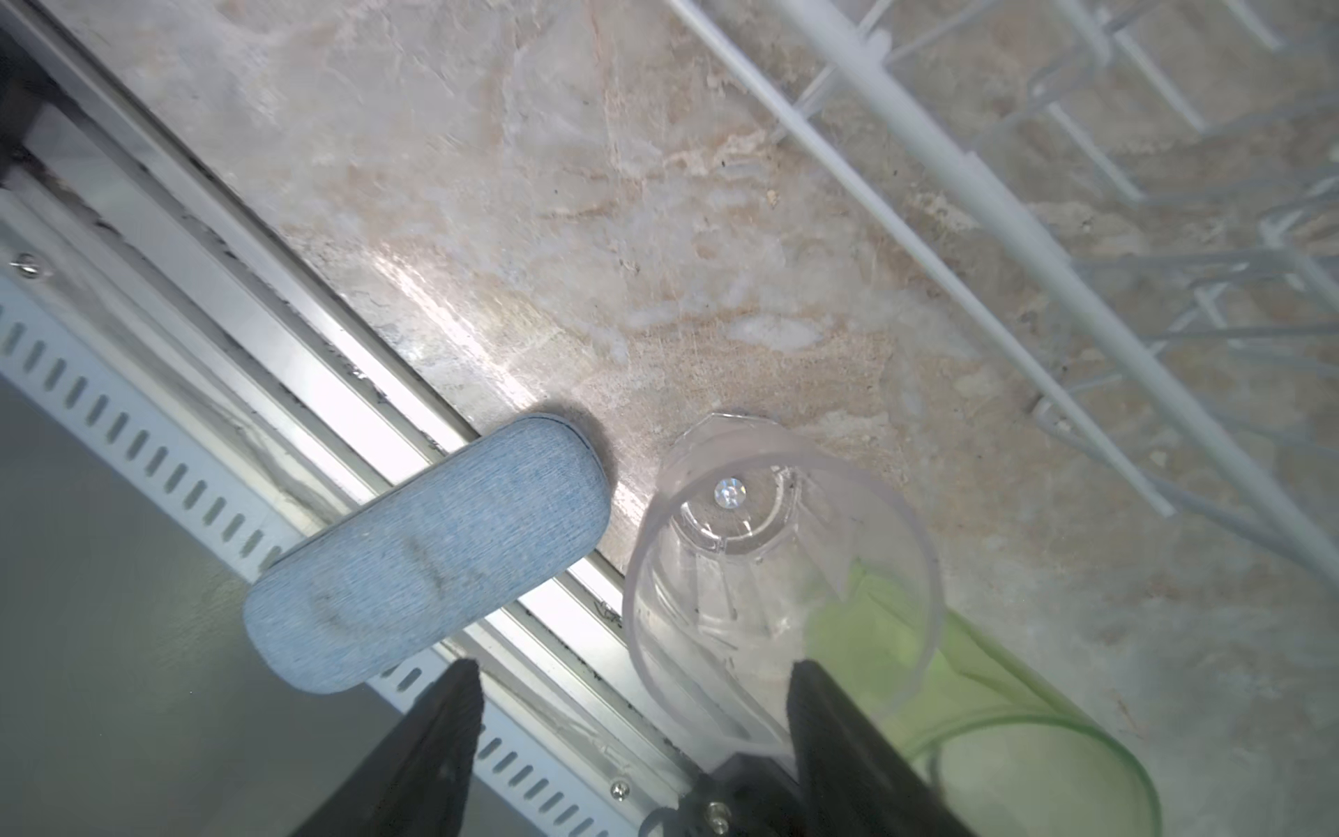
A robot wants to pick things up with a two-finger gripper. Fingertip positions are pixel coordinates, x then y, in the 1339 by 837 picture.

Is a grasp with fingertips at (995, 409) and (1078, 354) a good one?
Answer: Yes

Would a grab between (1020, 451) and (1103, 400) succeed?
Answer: No

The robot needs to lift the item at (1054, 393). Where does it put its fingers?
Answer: [[1001, 408], [1075, 364]]

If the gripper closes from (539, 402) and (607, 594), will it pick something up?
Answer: No

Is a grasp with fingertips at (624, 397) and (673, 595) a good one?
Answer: No

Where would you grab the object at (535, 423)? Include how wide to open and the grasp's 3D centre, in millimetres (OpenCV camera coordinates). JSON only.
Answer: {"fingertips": [[392, 455], [492, 617]], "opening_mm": 83, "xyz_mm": [-85, 51, 211]}

